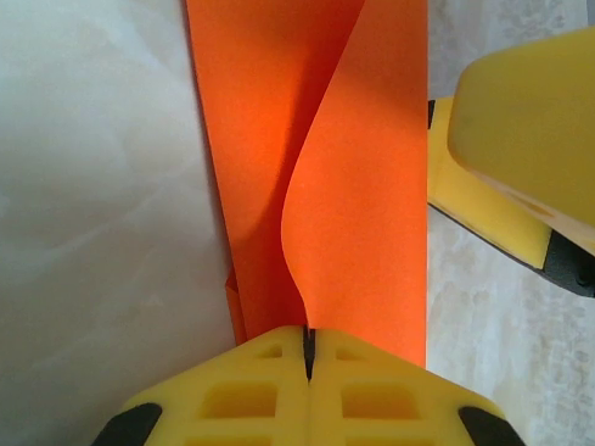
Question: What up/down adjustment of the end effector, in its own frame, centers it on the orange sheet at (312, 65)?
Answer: 4.8 centimetres up

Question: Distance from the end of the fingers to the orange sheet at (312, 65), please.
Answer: Roughly 6.1 centimetres

